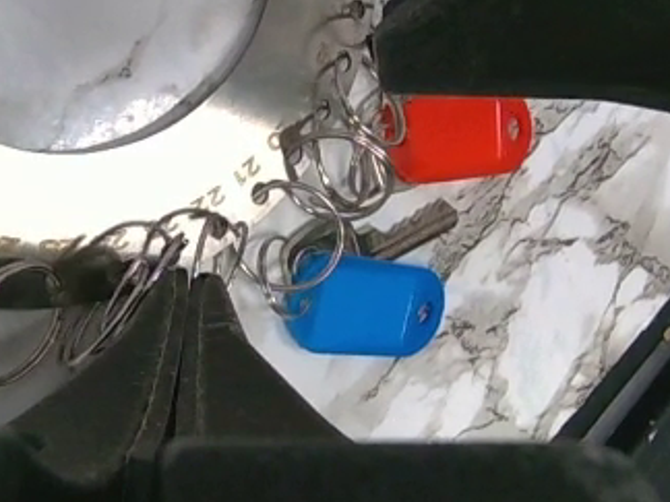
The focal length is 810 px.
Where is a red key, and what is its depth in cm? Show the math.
Position in the image: (453, 135)
Edge pixels: (381, 140), (532, 140)
Size in pixels = 532 − 381 = 151 px
True size ≈ 3.5 cm
Distance = focal length × true size ÷ size in pixels = 810 × 3.5 ÷ 151 = 18.8 cm
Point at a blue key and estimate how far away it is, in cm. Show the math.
Position in the image: (362, 302)
Edge pixels: (361, 356), (367, 260)
Size in pixels = √((367 − 361)² + (356 − 260)²) = 96 px
True size ≈ 2.2 cm
Distance = focal length × true size ÷ size in pixels = 810 × 2.2 ÷ 96 = 18.6 cm
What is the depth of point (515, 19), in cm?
9.3
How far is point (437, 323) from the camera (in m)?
0.20
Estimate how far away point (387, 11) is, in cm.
10.7
